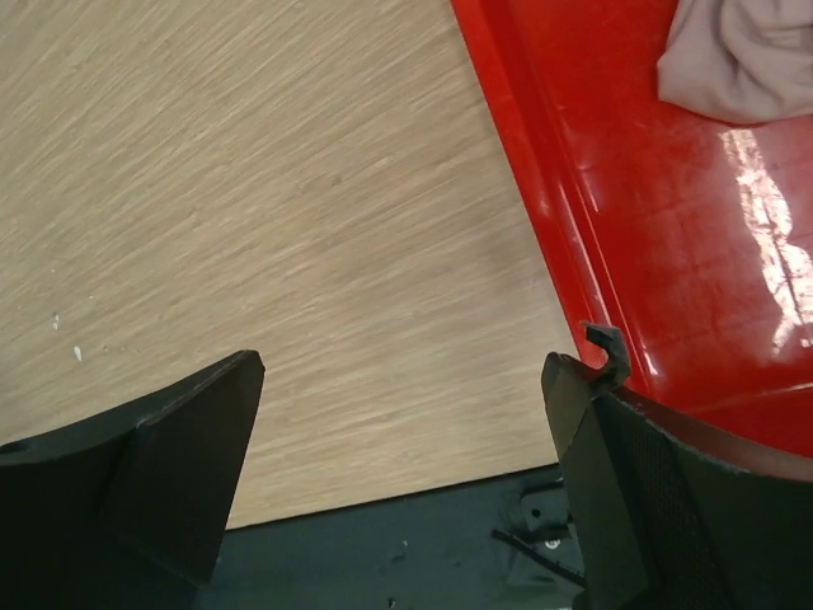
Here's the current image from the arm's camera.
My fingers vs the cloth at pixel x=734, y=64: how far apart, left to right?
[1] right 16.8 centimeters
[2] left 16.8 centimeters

1

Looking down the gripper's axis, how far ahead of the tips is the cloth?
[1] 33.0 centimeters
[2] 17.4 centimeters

2

